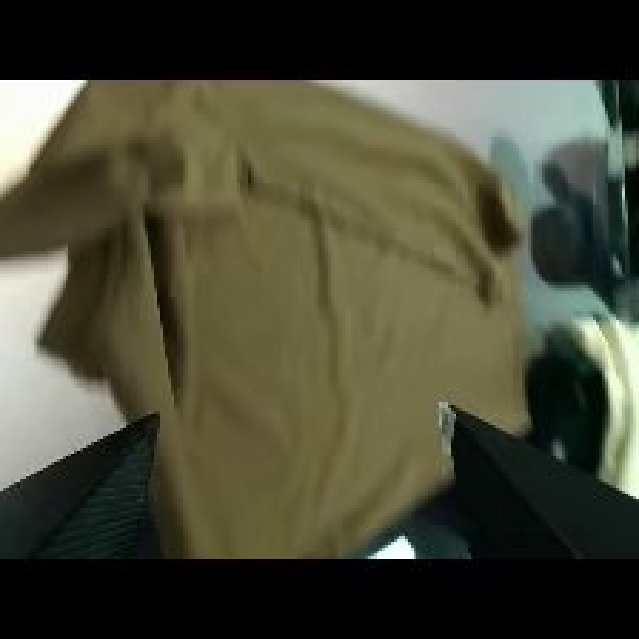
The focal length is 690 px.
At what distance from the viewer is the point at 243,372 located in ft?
1.453

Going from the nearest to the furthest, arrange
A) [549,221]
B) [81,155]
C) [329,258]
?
[81,155], [329,258], [549,221]

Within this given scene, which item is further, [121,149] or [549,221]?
[549,221]

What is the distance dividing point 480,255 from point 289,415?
0.333 m

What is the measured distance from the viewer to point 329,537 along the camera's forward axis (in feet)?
1.661

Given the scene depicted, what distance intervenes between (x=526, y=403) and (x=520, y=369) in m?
0.049

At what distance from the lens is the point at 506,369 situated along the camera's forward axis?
75.1cm

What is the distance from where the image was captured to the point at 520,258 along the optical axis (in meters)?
0.796

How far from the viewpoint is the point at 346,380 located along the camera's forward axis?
0.525 metres

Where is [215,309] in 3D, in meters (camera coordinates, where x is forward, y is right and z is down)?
(0.427, -0.051, -0.013)

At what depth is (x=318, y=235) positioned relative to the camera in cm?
50.6

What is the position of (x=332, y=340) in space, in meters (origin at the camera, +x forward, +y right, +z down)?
(0.513, 0.026, 0.008)

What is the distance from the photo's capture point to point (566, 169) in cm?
92.0

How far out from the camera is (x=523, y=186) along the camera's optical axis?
2.661ft

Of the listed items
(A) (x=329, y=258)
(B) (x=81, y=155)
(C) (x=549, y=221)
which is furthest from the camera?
(C) (x=549, y=221)

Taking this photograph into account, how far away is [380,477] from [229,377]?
0.621 feet

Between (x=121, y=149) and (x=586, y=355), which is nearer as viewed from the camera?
(x=121, y=149)

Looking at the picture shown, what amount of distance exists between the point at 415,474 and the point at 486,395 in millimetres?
158

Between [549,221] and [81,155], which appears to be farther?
[549,221]

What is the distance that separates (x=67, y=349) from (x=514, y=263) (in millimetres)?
576

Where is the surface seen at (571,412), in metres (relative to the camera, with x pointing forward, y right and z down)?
(0.895, 0.358, 0.107)

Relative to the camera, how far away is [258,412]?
0.452 metres

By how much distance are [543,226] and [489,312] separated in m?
0.202
